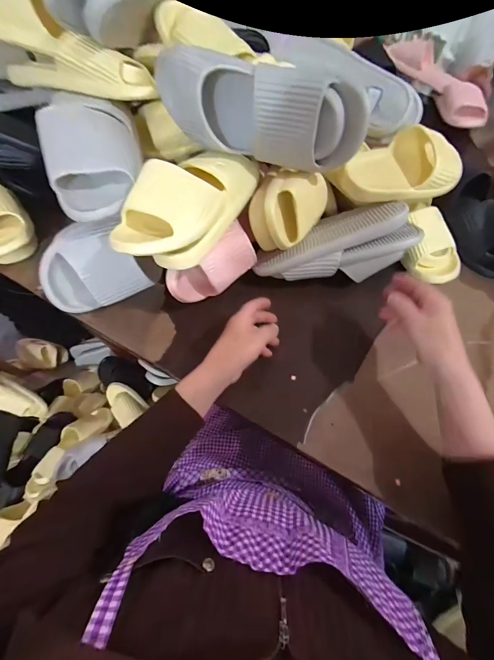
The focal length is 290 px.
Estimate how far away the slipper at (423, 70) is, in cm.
72.5
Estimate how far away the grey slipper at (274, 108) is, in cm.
38.7
